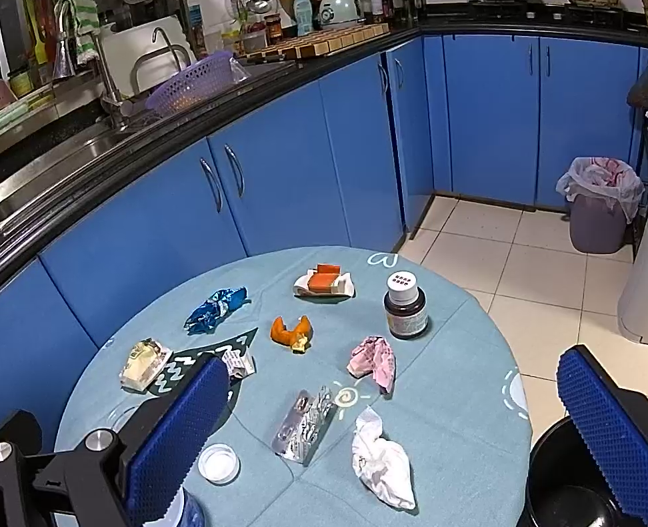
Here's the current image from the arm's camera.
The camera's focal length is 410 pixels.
In this photo, of the brown pill bottle at pixel (405, 305) and pixel (525, 152), the one closer to the camera is the brown pill bottle at pixel (405, 305).
Along the camera's viewing axis, the crumpled white tissue at pixel (382, 460) is 308mm out.
The camera is separated from the blue wrapper at pixel (215, 305) by 524mm.
The distance of pixel (525, 152) from the brown pill bottle at pixel (405, 305) is about 1324mm.
Looking through the camera, the lined bin at pixel (598, 202) is about 1155mm away.
The lined bin at pixel (598, 202) and the pink wrapper at pixel (373, 359) are 1186mm apart.
From the viewpoint of this photo, the pink wrapper at pixel (373, 359) is 413mm away.
Comparing the black bin at pixel (577, 507) and the silver blister pack at pixel (307, 423), the smaller distance from the camera belongs to the silver blister pack.
